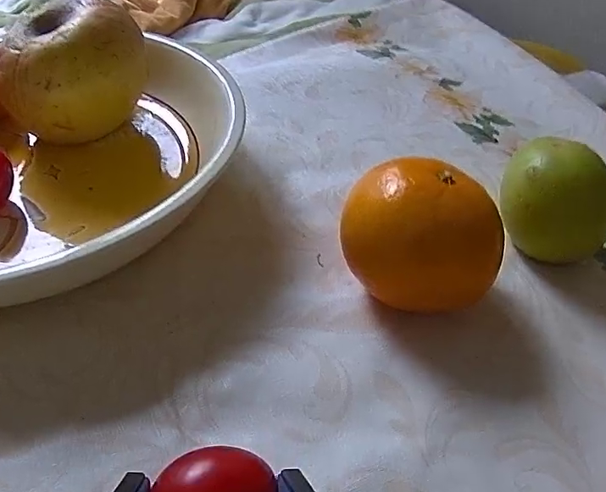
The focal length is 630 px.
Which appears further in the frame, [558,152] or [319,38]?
[319,38]

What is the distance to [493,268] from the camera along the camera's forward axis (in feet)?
0.700

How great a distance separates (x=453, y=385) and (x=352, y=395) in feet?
0.115

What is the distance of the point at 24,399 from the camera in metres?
0.180

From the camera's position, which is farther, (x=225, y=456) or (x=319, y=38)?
(x=319, y=38)

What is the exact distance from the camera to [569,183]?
9.17 inches

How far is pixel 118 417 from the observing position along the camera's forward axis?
0.180 meters

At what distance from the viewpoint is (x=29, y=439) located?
0.170m

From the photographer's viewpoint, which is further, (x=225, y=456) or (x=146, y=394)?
(x=146, y=394)

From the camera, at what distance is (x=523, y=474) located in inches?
7.05

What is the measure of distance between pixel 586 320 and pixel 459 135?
126 mm

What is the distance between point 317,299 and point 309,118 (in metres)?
0.124

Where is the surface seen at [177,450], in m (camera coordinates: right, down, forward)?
(-0.036, 0.059, 0.174)

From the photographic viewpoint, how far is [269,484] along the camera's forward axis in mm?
136

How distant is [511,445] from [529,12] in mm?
913

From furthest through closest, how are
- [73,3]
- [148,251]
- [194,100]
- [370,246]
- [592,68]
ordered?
[592,68], [194,100], [73,3], [148,251], [370,246]

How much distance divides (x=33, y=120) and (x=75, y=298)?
0.087 metres

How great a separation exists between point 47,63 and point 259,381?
0.501ft

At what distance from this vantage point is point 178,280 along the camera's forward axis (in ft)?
0.734

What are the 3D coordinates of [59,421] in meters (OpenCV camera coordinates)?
(-0.073, 0.052, 0.176)

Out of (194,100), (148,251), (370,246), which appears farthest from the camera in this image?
(194,100)

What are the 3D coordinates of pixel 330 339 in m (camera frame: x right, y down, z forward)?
(0.009, 0.031, 0.211)

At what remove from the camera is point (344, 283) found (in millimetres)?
232
